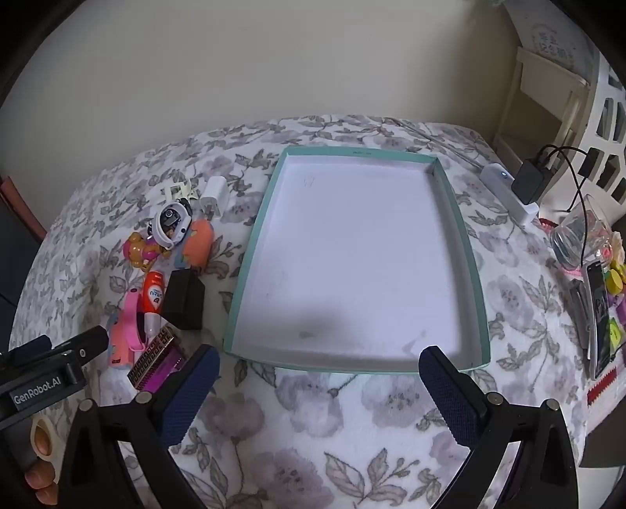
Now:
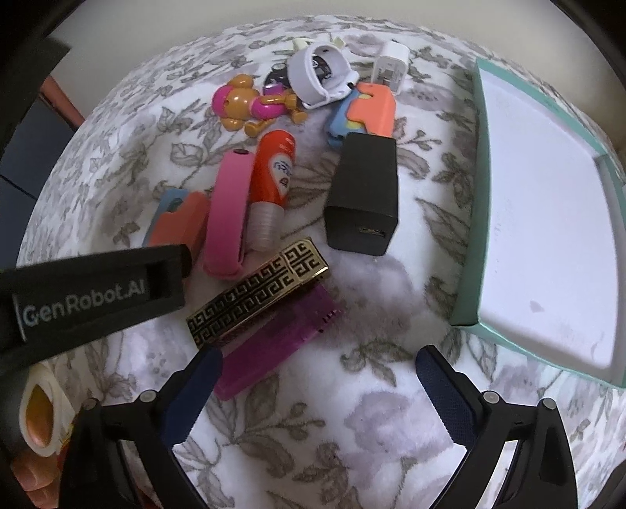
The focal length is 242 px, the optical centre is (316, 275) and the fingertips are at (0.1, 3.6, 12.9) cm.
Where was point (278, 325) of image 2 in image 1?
[161, 369]
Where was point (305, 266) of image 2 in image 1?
[165, 339]
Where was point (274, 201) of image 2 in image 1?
[153, 311]
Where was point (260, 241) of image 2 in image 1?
[149, 331]
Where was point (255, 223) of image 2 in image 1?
[146, 323]
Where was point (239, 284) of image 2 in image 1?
[144, 353]
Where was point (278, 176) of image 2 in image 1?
[152, 298]
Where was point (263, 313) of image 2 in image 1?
[155, 364]
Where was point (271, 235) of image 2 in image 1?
[153, 327]
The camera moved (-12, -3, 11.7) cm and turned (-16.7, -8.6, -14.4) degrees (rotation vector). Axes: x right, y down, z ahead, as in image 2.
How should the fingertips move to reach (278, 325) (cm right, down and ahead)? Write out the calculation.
Same point in image 1: (161, 369)
Lens distortion: too large to triangulate
Depth by eye ≈ 11.3 cm
Right of the camera = (x − centre x) × depth ÷ focal length = (278 − 316) × 11.3 ÷ 242 = -1.8 cm
Down from the camera = (y − centre y) × depth ÷ focal length = (325 − 275) × 11.3 ÷ 242 = 2.3 cm
From the fingertips = (right, down, depth) − fingertips = (-1.8, 2.3, 11.3) − (0.1, 3.6, 12.9) = (-1.9, -1.3, -1.6) cm
Is that point where the fingertips would close? maybe
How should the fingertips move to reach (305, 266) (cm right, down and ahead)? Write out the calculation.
Same point in image 1: (165, 339)
Lens distortion: too large to triangulate
Depth by eye ≈ 11.3 cm
Right of the camera = (x − centre x) × depth ÷ focal length = (305 − 316) × 11.3 ÷ 242 = -0.5 cm
Down from the camera = (y − centre y) × depth ÷ focal length = (266 − 275) × 11.3 ÷ 242 = -0.4 cm
From the fingertips = (right, down, depth) − fingertips = (-0.5, -0.4, 11.3) − (0.1, 3.6, 12.9) = (-0.6, -4.0, -1.6) cm
Is that point where the fingertips would close? no
